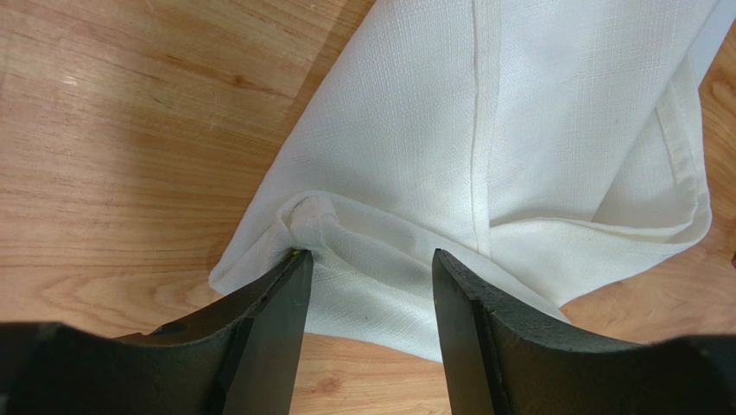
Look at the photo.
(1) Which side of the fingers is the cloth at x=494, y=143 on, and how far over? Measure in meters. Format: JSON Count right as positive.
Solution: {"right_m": 0.057}
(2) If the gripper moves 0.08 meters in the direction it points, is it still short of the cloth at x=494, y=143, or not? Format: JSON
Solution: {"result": false}
